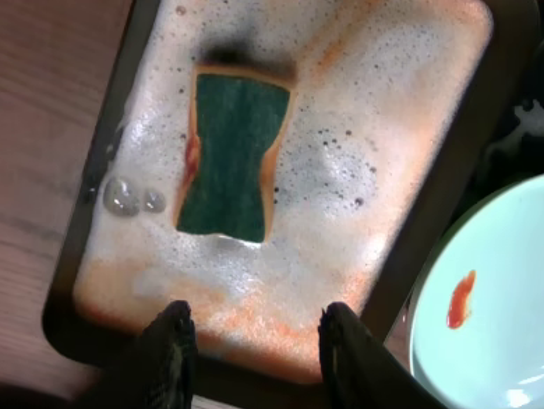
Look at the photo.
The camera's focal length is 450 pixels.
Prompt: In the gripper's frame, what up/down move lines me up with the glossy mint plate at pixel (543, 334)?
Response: It's 15.0 centimeters down.

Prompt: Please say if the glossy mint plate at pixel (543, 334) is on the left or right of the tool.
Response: The answer is right.

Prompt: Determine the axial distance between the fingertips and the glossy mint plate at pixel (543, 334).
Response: 13.9 centimeters ahead.

